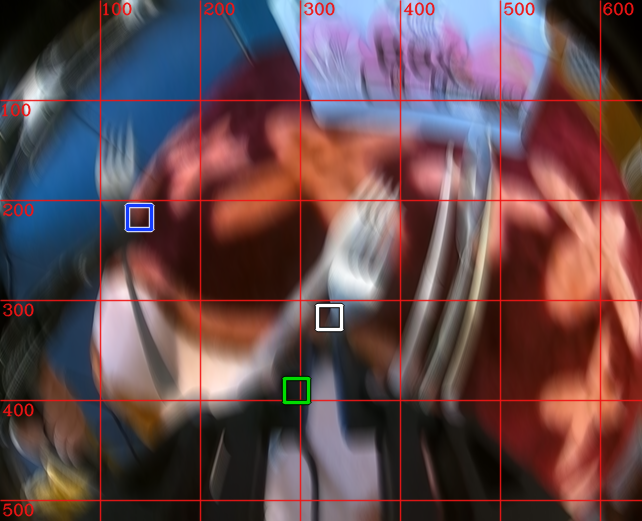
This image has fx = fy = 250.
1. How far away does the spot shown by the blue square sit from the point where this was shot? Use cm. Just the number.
19.4
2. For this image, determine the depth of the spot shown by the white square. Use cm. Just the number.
12.7
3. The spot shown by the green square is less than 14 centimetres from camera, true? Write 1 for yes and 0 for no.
1
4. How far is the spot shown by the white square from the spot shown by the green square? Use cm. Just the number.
5.3
